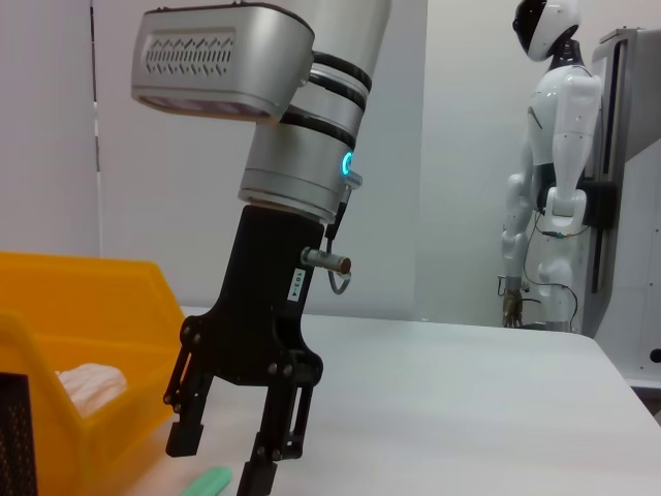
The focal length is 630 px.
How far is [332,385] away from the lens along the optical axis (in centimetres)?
54.2

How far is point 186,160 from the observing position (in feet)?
2.531

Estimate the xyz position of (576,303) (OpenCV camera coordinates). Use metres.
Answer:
(0.694, 0.147, 1.739)

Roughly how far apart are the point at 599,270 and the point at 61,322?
67.53 inches

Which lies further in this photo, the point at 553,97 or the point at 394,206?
the point at 553,97

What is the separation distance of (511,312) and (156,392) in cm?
205.9

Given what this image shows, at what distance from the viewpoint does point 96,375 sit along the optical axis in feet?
1.352

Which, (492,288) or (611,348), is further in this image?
(492,288)

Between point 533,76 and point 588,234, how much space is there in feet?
2.647

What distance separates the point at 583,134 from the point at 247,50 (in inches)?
63.36

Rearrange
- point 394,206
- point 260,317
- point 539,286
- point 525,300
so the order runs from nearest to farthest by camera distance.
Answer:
point 260,317, point 394,206, point 539,286, point 525,300

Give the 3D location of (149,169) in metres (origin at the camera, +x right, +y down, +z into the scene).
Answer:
(-0.215, -0.099, 0.780)

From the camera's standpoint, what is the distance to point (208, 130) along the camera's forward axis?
0.762m

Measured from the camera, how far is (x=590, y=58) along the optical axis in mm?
2273

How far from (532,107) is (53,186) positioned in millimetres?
1562

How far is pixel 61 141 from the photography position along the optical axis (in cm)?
71.6

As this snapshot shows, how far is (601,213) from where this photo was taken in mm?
1801

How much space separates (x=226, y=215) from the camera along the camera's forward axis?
775mm

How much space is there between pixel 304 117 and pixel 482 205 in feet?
7.480

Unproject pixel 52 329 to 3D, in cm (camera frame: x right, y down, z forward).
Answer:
(-20.0, 5.8, 46.7)

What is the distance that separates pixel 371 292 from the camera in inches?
30.19

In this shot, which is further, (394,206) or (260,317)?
(394,206)

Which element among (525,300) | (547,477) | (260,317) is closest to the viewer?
(260,317)
